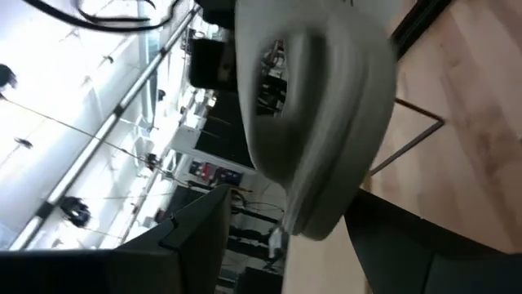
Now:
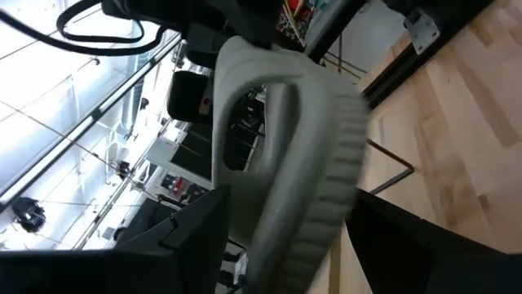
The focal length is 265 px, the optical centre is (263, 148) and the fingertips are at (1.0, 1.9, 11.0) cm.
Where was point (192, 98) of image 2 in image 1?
[211, 66]
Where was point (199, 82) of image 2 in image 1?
[215, 48]
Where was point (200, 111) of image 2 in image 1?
[219, 78]
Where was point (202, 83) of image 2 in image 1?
[218, 50]
